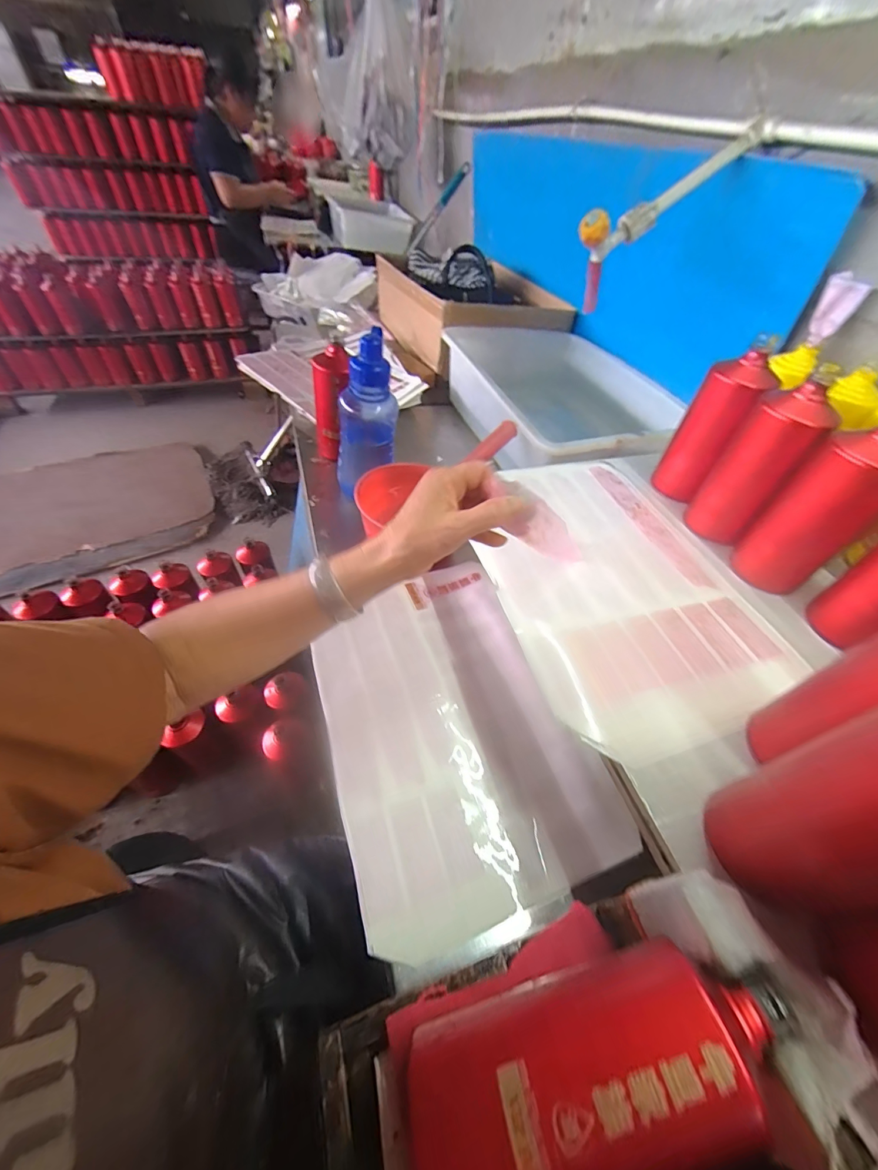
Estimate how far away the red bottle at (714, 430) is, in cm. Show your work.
Opposite edges: (773, 340), (657, 492)
Physical size ≈ 24.8 cm
Apparent size = √((773 - 657)² + (492 - 340)²) = 191 px
Focal length ≈ 410 px
Depth = focal length × physical size / apparent size = 410 × 24.8 / 191 = 53.2 cm
